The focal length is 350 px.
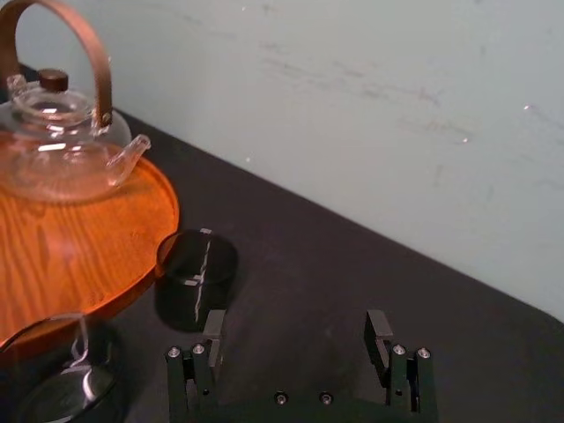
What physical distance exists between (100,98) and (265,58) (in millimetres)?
219

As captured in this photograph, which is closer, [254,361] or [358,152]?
[254,361]

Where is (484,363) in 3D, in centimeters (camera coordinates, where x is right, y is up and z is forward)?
(19.6, -14.3, 33.6)

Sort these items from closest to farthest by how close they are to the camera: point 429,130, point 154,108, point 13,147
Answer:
1. point 13,147
2. point 429,130
3. point 154,108

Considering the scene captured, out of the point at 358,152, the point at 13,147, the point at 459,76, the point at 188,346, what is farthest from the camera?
the point at 358,152

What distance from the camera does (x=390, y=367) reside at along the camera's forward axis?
0.148 meters

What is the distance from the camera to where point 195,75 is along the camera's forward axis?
1.682ft

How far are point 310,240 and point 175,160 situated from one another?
0.237 m

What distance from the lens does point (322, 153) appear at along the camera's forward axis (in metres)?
0.481

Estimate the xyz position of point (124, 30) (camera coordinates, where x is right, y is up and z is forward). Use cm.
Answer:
(-24.7, 28.9, 53.3)

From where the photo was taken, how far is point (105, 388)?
9.13 inches

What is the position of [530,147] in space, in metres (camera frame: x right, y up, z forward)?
(0.269, 0.076, 0.375)

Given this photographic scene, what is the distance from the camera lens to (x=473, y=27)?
0.350m

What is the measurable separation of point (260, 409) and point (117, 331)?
19.7cm

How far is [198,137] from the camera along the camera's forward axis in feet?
1.836

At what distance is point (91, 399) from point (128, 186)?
26.3 cm

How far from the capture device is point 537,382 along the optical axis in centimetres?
33.3

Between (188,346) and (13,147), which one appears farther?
(13,147)

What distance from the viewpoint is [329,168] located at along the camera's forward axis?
0.487 m

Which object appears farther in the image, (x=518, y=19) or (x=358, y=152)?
(x=358, y=152)

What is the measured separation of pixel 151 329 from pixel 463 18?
42.0 centimetres

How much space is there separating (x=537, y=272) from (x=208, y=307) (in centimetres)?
40.8

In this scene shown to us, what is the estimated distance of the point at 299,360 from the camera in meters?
0.289
